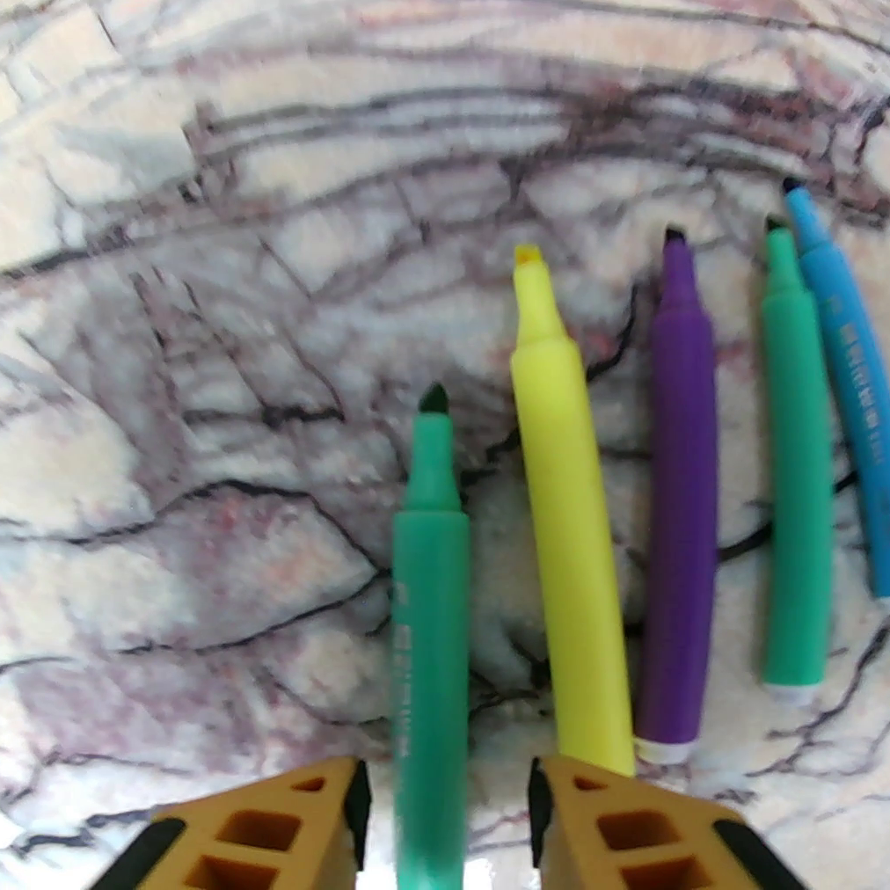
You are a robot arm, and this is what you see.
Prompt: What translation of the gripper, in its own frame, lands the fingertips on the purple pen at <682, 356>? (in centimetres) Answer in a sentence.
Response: Measured from the fingertips in gripper coordinates, the purple pen at <682, 356> lies 4.7 cm right, 4.7 cm up and 5.7 cm forward.

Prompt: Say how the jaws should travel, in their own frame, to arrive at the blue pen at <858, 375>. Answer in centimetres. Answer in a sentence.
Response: Using the gripper's own axes, the move from the fingertips to the blue pen at <858, 375> is 10.0 cm right, 4.5 cm up and 5.7 cm forward.

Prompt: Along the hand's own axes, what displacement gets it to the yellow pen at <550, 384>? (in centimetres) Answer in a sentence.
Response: In the end effector's frame, the offset from the fingertips to the yellow pen at <550, 384> is 1.7 cm right, 4.2 cm up and 5.2 cm forward.

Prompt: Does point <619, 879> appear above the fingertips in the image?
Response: No.

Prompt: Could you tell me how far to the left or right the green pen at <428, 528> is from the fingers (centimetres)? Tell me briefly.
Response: For the green pen at <428, 528>: 0.7 cm left.

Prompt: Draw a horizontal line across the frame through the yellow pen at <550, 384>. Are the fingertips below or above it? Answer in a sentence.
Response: The fingertips appear below the yellow pen at <550, 384> in the frame.

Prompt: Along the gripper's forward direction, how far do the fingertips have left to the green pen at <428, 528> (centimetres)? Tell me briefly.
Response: Looks like 3.5 cm.

